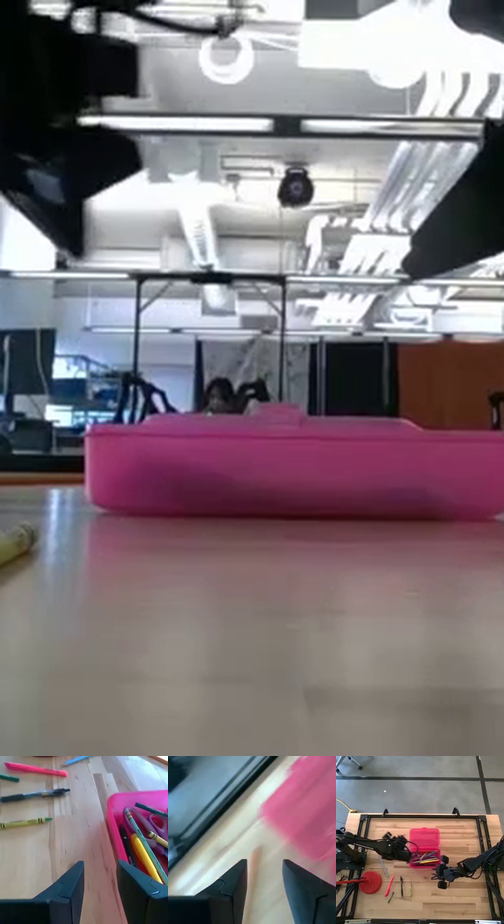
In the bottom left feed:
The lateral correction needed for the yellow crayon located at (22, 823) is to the left.
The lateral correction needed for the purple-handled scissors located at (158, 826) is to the right.
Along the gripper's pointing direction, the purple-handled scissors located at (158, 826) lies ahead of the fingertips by 15.9 centimeters.
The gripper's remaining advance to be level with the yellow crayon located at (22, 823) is 14.7 centimeters.
